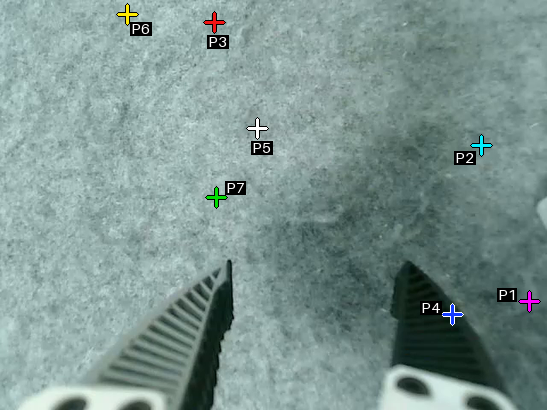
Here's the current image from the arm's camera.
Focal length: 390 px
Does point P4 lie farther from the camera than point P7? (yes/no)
No
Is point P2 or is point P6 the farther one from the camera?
Point P6
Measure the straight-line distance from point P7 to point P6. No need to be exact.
0.10 metres
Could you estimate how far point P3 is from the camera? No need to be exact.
0.18 metres
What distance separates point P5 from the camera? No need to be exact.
0.17 metres
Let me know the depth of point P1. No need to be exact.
0.13 metres
